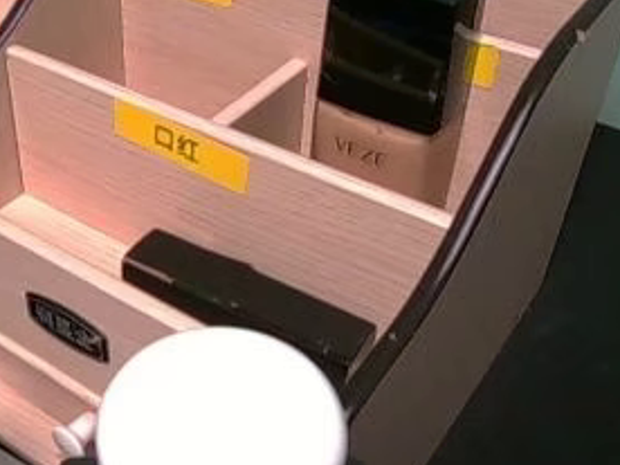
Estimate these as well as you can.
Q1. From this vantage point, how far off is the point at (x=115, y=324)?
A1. Maybe 224 mm.

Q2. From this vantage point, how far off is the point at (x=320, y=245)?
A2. Maybe 251 mm.

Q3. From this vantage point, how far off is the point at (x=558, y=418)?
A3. Maybe 319 mm.

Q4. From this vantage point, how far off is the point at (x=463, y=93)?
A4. Maybe 266 mm.

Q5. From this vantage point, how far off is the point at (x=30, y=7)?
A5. Maybe 285 mm.

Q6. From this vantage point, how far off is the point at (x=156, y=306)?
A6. Maybe 216 mm.

